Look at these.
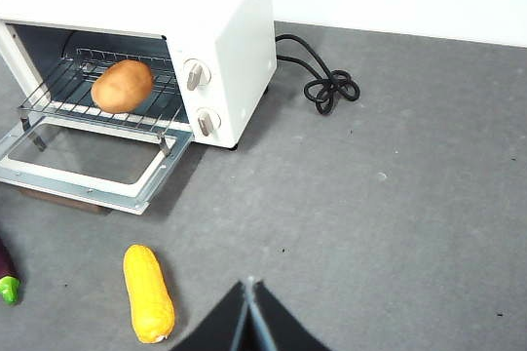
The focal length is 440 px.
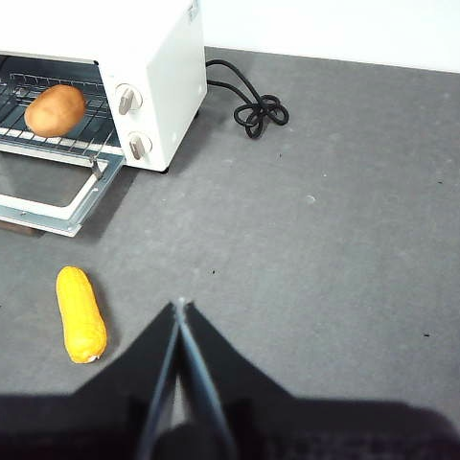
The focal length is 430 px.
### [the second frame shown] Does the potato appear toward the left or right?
Left

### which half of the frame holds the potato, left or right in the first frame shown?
Left

